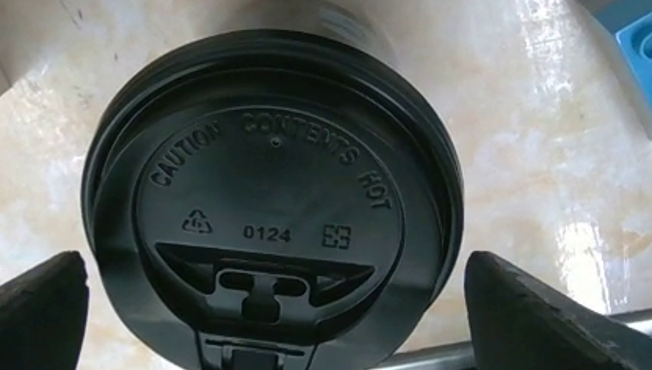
| nearer of the point at (301, 80) and the point at (268, 0) | point at (301, 80) |
| nearer of the point at (539, 25) and the point at (397, 203) | point at (397, 203) |
| nearer of the point at (376, 204) and the point at (430, 337) | point at (376, 204) |
| est. distance the point at (430, 337) to the point at (286, 76) (cm) | 20.4 |
| the point at (286, 76) depth (from camera) (cm) | 12.7 |
